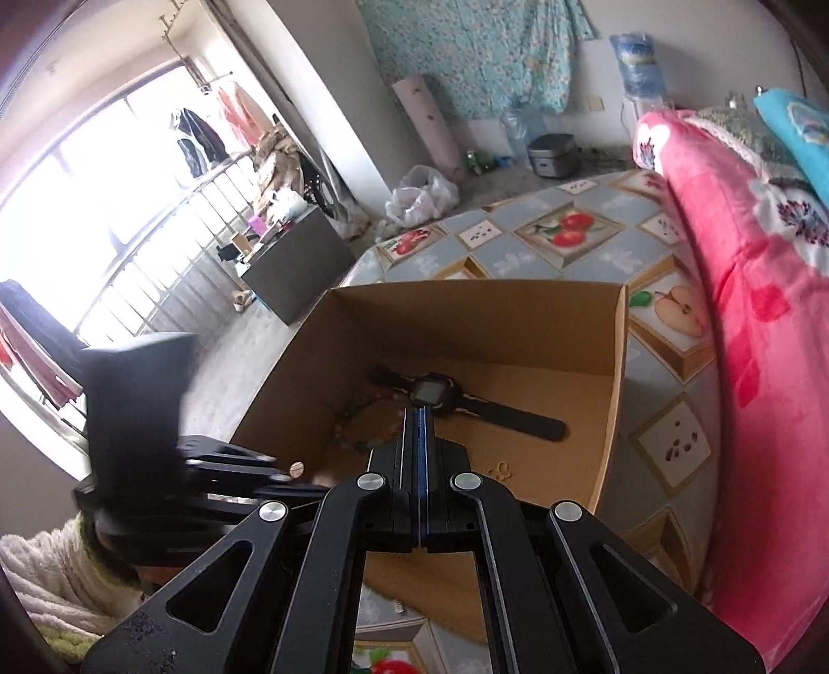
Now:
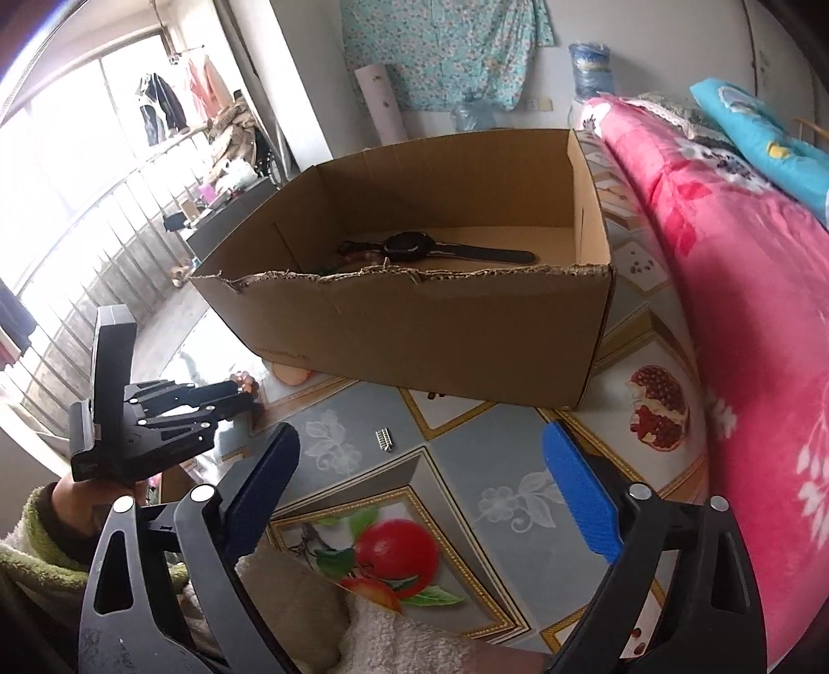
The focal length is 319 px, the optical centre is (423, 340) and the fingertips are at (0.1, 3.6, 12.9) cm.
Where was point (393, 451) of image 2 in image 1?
[403, 615]
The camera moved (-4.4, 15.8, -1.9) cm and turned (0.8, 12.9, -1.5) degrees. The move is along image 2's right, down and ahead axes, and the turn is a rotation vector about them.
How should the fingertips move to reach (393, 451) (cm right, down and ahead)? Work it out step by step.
Match in image 1: (403, 615)
Lens distortion: too large to triangulate
Depth by eye ≈ 19.7 cm
Right of the camera ≈ -2.0 cm
Down from the camera ≈ 7.2 cm
Offset = (right, down, depth) − fingertips = (-2.0, 7.2, 19.7) − (0.1, 3.6, 12.9) = (-2.1, 3.6, 6.8) cm
Between the fingers? no
